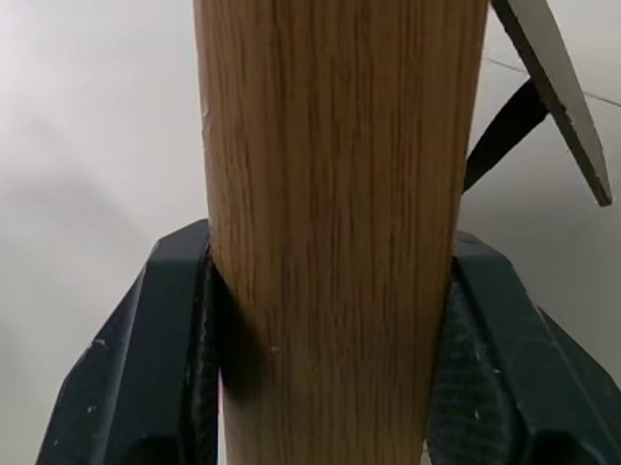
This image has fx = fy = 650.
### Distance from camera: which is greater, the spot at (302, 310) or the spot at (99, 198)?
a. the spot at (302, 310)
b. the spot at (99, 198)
b

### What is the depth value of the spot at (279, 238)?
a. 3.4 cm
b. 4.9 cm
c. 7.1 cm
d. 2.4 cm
c

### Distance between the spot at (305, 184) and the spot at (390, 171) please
0.9 cm

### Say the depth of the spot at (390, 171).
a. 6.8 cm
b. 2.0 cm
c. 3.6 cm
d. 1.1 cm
a

